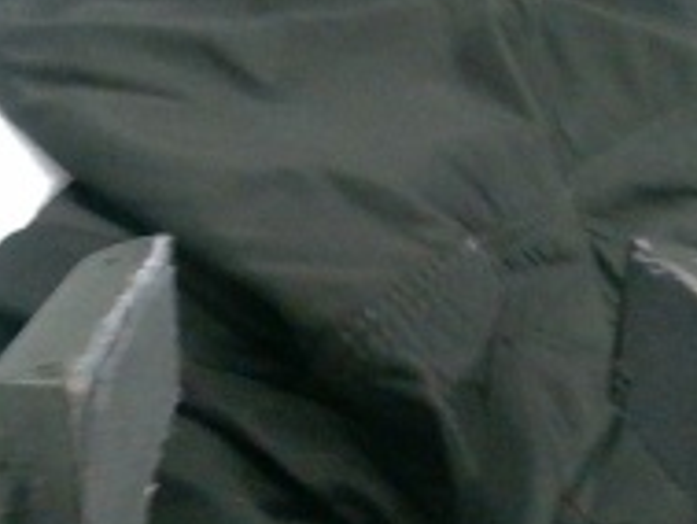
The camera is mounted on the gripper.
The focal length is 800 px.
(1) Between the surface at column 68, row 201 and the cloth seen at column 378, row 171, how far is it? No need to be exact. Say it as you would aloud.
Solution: Seven centimetres.
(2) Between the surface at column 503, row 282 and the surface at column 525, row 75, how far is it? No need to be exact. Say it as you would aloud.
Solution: Eight centimetres.
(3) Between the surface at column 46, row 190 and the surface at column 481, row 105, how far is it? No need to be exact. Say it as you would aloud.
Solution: Eleven centimetres.
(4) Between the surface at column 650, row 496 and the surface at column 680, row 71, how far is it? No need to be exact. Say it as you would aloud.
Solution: Fourteen centimetres.
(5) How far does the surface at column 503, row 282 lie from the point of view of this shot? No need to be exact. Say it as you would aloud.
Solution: Seventeen centimetres.
